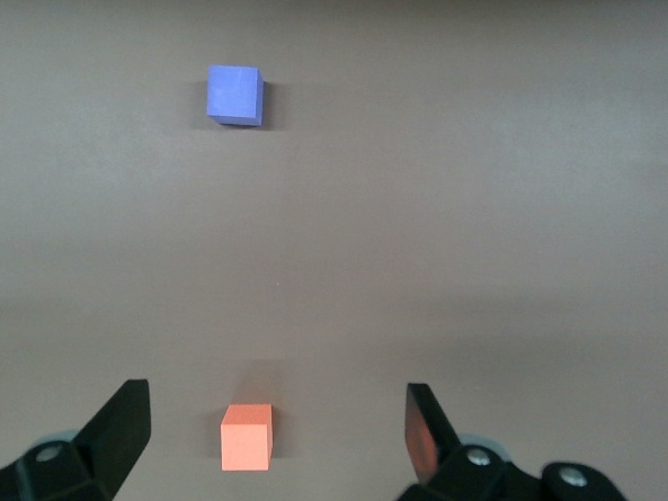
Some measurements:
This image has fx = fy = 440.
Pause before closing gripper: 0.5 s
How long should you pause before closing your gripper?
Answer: 0.5 s
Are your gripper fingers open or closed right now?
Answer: Open
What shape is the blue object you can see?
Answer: It is shaped like a cube.
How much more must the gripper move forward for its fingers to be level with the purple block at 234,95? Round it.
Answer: It's 39 centimeters.
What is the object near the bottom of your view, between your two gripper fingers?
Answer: An orange block
